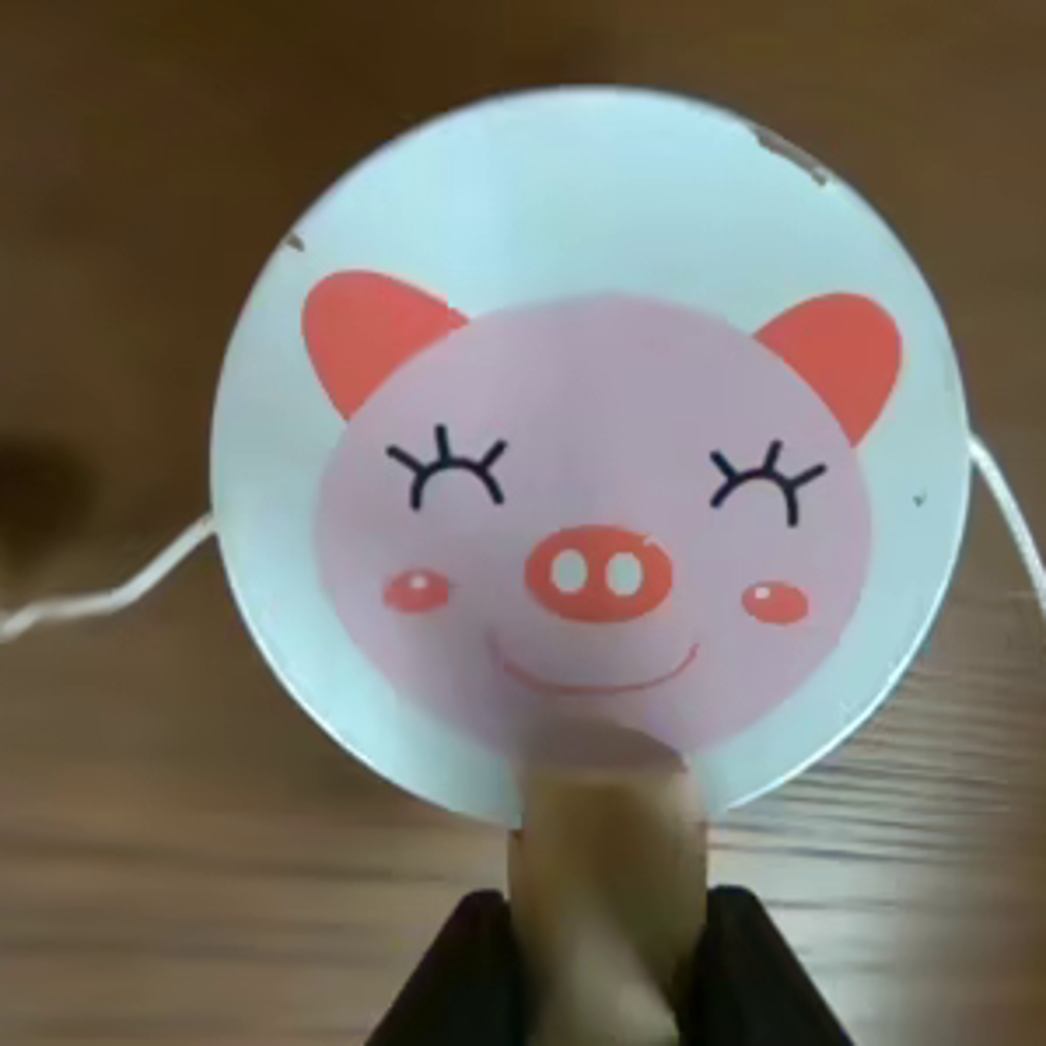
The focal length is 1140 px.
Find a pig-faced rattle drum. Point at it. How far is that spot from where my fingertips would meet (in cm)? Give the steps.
Where the fingertips would meet: pixel (609, 952), depth ≈ 9.5 cm
Pig-faced rattle drum: pixel (596, 453), depth ≈ 6.9 cm
Forward = object depth - fingertip depth = 6.9 - 9.5 = -2.6 cm
Right of the fingertips ≈ -0.1 cm
Down from the fingertips ≈ -4.0 cm
Straight-line distance = √(forward² + right² + down²) = √((-2.6)² + (-0.1)² + (-4.0)²) = 4.8 cm
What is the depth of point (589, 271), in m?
0.07
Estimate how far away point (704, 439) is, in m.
0.07
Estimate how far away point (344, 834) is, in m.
0.12
